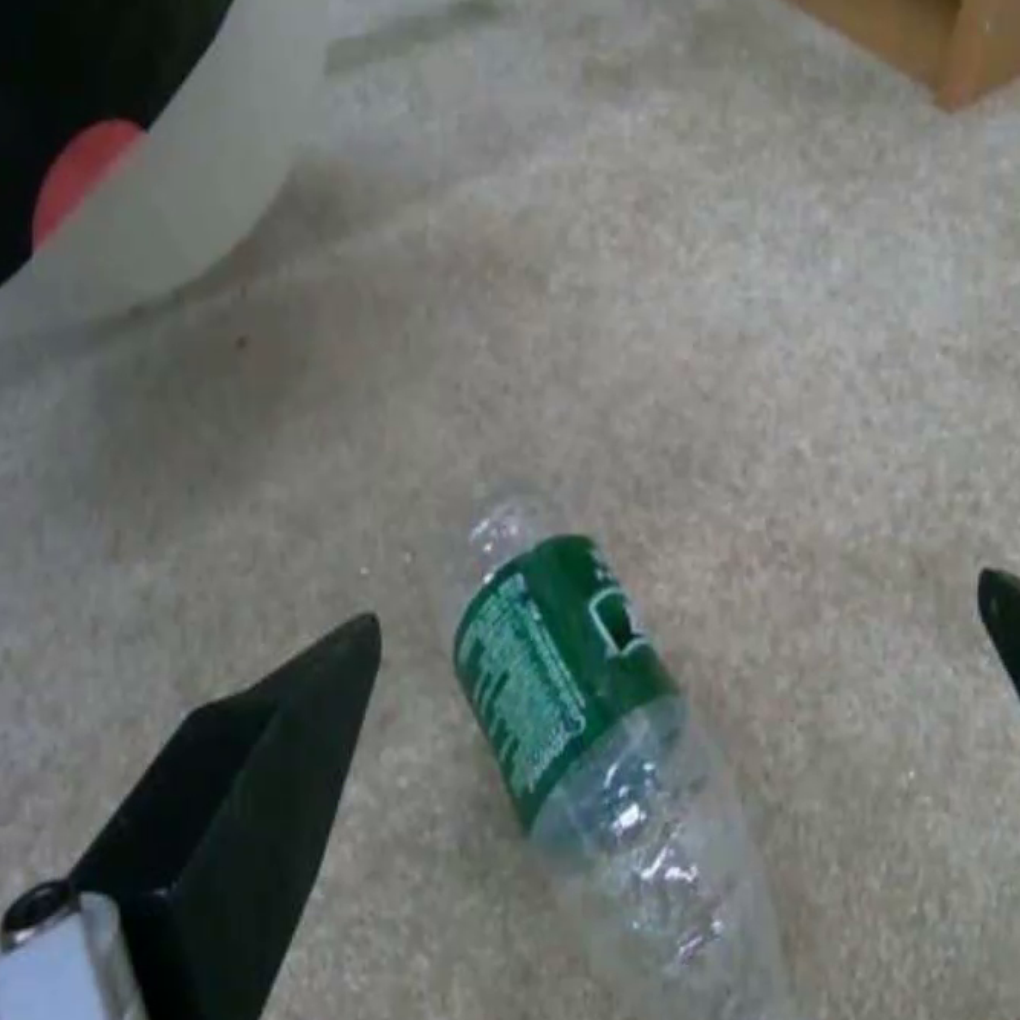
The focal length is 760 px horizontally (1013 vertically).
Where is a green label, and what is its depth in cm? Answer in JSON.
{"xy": [558, 661], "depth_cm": 22.2}
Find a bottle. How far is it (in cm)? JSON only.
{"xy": [620, 786], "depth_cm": 21.2}
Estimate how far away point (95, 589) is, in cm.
30.6
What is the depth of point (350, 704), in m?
0.112
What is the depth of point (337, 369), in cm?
37.8
